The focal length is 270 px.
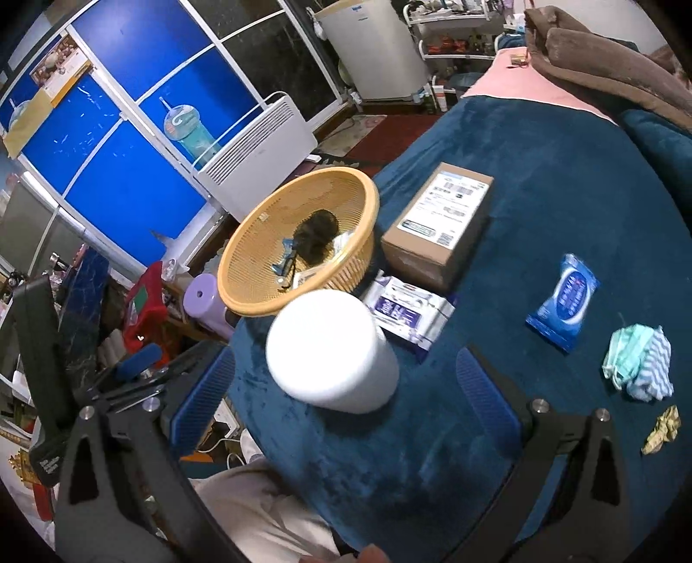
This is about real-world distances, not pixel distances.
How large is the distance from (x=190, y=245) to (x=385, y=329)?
161.7 centimetres

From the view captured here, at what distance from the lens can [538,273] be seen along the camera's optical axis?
0.284 metres

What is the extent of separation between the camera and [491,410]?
0.073 metres

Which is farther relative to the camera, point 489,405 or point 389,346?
point 389,346

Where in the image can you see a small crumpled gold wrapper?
(662,429)

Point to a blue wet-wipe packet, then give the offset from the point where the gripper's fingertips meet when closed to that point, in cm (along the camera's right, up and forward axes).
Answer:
(565, 301), offset (25.6, 0.7, 9.6)

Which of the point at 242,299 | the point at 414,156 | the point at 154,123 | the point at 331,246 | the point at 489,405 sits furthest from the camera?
the point at 154,123

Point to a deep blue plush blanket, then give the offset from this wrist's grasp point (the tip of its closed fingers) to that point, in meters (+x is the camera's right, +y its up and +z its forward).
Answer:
(541,143), offset (0.418, 0.314, 0.260)

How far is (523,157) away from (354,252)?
40.8cm

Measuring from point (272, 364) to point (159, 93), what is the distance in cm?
162.7

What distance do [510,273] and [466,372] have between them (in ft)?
0.885

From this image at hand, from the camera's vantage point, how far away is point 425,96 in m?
1.344

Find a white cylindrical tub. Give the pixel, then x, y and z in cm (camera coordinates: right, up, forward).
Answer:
[331,351], at (-0.8, -5.6, 19.3)

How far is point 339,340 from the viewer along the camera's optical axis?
0.195 m

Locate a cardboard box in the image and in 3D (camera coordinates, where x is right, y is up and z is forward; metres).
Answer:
(439, 228), at (0.111, 0.054, 0.286)

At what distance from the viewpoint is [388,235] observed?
305 mm

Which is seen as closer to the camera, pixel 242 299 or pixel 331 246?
pixel 242 299

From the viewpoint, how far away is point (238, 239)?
43.8 centimetres

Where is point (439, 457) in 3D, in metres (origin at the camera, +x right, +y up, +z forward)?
(0.106, -0.198, 0.225)

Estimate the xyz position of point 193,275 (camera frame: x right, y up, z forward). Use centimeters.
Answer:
(-96.3, 0.3, 153.9)

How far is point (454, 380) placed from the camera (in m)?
0.269

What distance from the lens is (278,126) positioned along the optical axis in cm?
135.4
